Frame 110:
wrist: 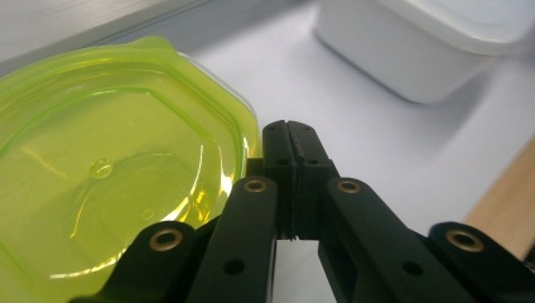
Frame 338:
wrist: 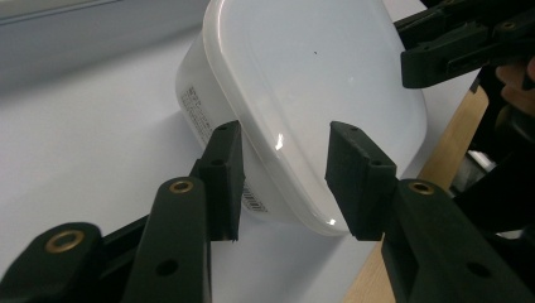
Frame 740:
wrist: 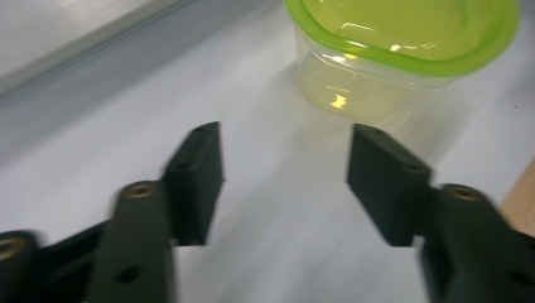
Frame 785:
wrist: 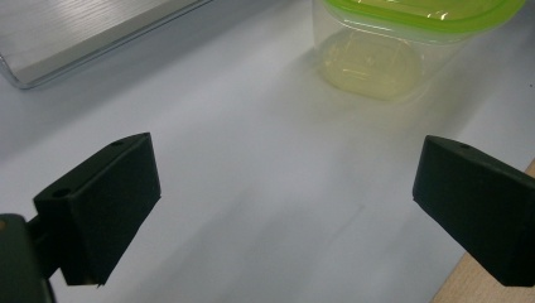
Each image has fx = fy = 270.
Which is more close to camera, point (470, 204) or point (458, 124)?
point (470, 204)

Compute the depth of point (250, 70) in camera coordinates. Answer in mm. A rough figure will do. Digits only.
185

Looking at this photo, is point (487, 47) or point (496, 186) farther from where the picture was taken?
point (487, 47)

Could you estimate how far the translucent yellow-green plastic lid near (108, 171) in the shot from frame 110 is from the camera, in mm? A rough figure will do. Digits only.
139

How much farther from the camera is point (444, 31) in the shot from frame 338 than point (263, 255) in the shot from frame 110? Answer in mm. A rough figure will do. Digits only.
123

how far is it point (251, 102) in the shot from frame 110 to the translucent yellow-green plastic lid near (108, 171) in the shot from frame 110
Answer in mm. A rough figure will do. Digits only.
94

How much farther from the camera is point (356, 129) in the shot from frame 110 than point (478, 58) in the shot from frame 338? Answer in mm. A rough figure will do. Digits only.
44

